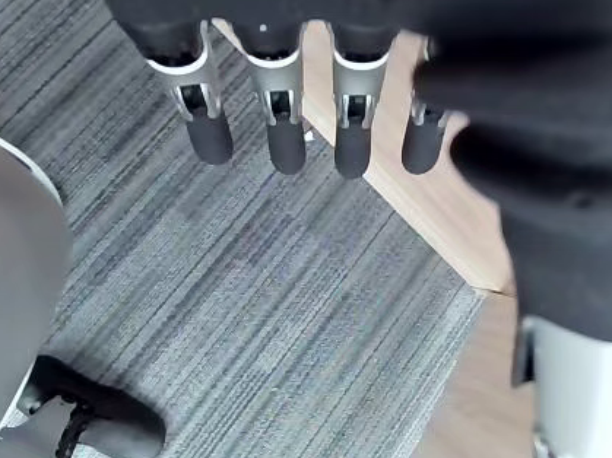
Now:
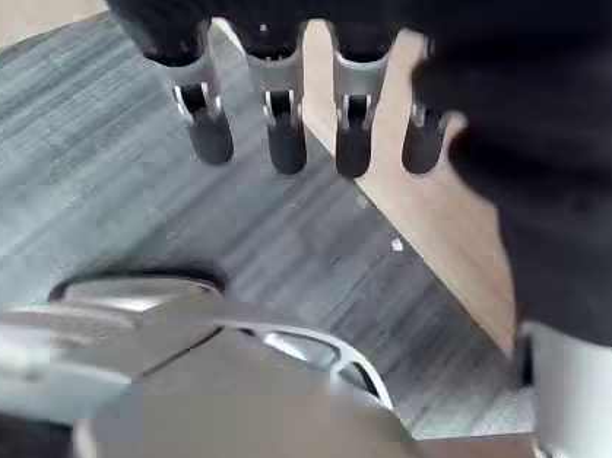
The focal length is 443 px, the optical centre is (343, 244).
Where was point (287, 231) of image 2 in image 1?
[178, 127]
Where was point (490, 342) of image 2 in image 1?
[405, 234]
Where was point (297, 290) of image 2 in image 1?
[197, 193]
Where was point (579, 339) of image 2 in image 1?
on the gripper
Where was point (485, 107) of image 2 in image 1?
on the gripper
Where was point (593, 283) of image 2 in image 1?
on the gripper
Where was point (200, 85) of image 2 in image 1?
on the gripper
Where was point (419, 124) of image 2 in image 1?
on the gripper
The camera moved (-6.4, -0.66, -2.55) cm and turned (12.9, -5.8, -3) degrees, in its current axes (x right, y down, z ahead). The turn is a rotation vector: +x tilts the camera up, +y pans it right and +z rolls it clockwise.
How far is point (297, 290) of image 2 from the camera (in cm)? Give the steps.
Match in image 1: (197, 193)
Lens distortion: small
Without the rotation = (197, 193) rotated by (-12.9, 5.8, 3) degrees = (246, 287)
Shift in x = 246 - 297 = -51 px
Pixels from centre = 246 - 343 = -97 px
Depth = (focal length * move right - pixels from centre * move ahead) / shift = (443 * (-6.4) - (-97) * (-2.55)) / (-51) = (-2835.2 - 247.35) / (-51) = -3082.55 / (-51) = 60.4 cm
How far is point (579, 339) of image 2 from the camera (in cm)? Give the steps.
Match in image 1: it moves with the camera, so can't triangulate
Depth ≈ 5.8 cm
